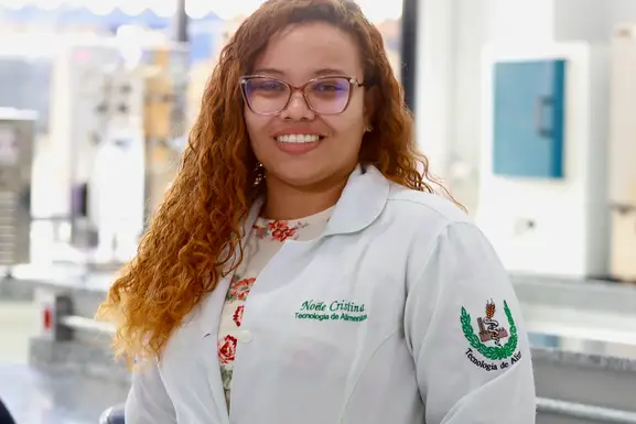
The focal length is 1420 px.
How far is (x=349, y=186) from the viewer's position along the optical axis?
1566mm

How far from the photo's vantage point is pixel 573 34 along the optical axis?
6750 millimetres

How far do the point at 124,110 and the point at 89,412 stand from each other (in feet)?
9.01

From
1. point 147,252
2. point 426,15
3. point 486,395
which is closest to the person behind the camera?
point 486,395

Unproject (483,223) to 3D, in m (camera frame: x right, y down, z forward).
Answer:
(0.79, 0.05, 6.81)

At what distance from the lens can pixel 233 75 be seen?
1619mm

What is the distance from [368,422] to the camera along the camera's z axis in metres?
1.46

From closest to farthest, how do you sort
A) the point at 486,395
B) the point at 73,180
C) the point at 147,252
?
the point at 486,395
the point at 147,252
the point at 73,180

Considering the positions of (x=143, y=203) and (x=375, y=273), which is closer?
(x=375, y=273)

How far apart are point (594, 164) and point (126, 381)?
11.3 ft

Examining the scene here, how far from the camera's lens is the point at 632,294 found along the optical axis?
5.72 metres

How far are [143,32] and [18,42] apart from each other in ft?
1.99

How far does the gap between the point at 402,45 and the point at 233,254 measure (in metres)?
6.02

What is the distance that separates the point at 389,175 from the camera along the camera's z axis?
5.33 ft

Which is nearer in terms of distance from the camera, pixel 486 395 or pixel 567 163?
pixel 486 395

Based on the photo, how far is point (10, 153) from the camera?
538 cm

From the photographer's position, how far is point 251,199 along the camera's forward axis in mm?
1684

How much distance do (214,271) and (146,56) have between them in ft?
13.8

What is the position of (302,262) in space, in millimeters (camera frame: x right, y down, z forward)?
(-17, 55, 1546)

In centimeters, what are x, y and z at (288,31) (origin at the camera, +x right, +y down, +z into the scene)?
(-3, -20, 157)

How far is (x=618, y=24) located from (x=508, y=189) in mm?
916

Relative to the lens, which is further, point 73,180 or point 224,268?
point 73,180

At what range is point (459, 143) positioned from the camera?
24.6ft
